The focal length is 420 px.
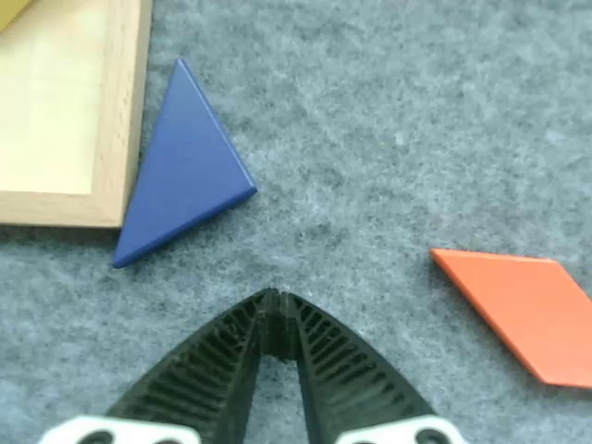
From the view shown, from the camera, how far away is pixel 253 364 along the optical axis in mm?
103

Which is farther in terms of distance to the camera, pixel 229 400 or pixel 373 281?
pixel 373 281

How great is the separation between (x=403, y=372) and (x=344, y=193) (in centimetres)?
5.8

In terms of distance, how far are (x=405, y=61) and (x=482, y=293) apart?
0.254 feet

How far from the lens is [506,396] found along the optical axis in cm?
12.7

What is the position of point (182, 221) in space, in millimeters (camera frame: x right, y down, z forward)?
(-36, 0, 122)

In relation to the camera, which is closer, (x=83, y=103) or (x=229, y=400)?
(x=229, y=400)

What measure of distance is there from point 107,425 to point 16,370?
0.075 meters

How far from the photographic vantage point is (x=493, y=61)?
0.138m

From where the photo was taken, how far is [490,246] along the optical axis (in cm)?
13.2

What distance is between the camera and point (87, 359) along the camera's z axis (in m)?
0.126

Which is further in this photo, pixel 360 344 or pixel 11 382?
pixel 11 382

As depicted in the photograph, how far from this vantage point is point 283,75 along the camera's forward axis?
13.6cm

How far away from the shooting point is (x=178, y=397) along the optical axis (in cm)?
8.5

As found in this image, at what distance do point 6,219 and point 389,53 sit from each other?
0.420ft

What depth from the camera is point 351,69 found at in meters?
0.137

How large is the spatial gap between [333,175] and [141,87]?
67mm

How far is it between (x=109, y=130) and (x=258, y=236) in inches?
2.13

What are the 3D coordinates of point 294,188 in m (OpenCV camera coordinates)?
(-0.004, -0.011, 0.132)

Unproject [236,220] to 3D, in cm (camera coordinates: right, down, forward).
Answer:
(-2.2, -0.1, 13.1)

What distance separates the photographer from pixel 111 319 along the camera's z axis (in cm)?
12.7
